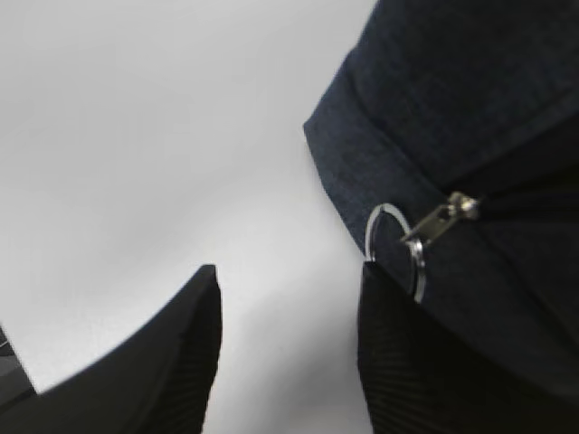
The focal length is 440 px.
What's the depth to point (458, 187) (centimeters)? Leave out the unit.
10.4
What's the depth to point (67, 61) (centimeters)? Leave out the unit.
21.7
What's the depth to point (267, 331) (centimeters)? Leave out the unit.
18.1
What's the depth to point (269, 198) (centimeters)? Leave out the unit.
19.7
